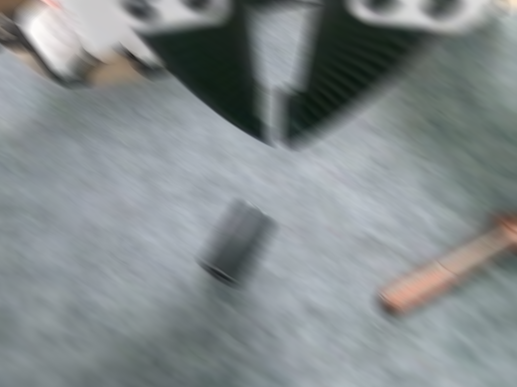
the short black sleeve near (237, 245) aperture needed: 2 centimeters.
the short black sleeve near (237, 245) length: 4 centimeters.
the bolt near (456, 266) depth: 16 centimeters.
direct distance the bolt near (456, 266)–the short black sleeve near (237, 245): 9 centimeters.
